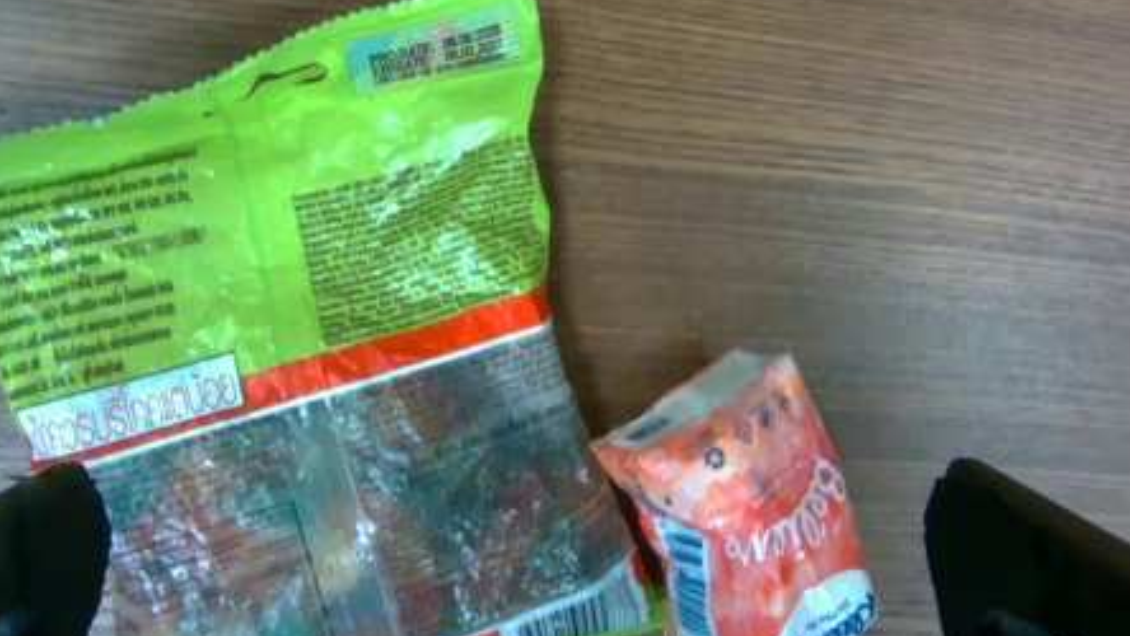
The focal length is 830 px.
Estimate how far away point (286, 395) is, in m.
0.184
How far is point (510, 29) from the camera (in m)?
0.168
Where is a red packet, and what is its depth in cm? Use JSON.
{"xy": [726, 464], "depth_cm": 18.4}
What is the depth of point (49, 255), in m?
0.180
